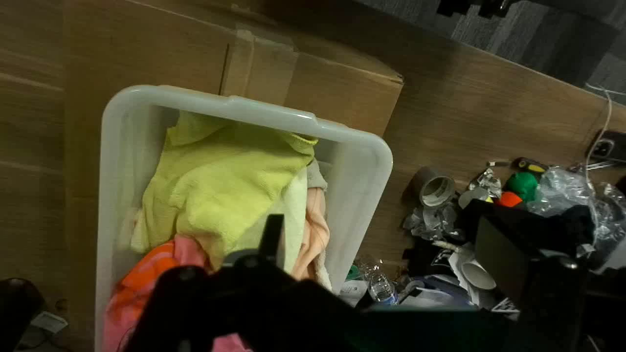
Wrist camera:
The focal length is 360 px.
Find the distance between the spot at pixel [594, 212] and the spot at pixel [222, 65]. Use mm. 908 millimeters
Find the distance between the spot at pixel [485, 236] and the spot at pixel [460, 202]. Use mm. 777 millimeters
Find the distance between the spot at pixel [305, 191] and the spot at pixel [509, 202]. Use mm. 686 millimeters
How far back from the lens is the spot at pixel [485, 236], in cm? 15.2 centimeters
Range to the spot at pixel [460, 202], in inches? 34.4 inches
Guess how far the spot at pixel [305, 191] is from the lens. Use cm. 39.2 centimeters
